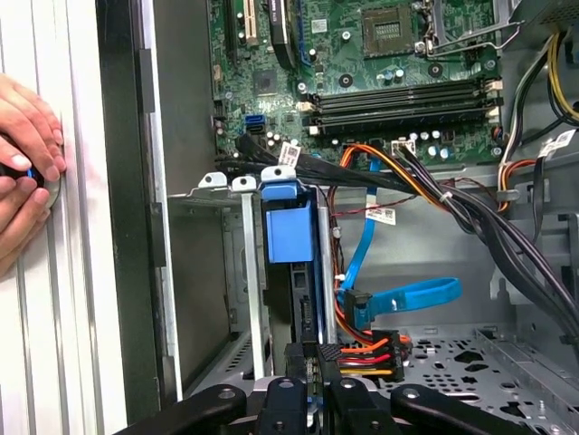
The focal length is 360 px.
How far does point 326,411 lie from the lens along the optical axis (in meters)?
0.117

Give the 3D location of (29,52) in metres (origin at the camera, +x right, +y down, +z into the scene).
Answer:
(-0.275, -0.180, 0.379)

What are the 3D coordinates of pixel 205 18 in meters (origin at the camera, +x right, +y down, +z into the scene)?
(-0.074, -0.185, 0.325)

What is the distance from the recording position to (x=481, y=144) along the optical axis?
0.300 metres

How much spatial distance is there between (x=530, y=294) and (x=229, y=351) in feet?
0.707

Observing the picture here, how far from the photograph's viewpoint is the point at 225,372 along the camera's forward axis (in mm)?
235

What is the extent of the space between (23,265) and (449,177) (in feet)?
1.440

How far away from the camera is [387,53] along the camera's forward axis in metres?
0.307

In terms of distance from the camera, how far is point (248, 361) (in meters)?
0.255

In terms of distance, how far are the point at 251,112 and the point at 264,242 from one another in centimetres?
17.9

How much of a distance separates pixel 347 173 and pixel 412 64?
13.1 cm

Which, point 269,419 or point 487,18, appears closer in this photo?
point 269,419

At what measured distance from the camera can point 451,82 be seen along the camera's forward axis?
0.970ft

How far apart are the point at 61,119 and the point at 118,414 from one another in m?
0.314

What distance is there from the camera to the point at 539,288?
194mm

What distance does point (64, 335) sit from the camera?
0.376m

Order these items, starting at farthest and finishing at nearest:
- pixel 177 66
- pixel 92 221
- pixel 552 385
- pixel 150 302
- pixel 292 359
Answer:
pixel 92 221, pixel 177 66, pixel 552 385, pixel 150 302, pixel 292 359

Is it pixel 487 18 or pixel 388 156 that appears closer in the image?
pixel 388 156

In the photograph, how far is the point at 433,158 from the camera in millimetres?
304

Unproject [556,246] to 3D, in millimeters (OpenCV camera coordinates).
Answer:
(226, 21, 297)

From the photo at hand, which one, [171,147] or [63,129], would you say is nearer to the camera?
[171,147]

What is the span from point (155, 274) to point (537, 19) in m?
0.313

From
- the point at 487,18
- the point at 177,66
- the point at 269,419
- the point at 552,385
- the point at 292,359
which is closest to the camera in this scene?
the point at 269,419
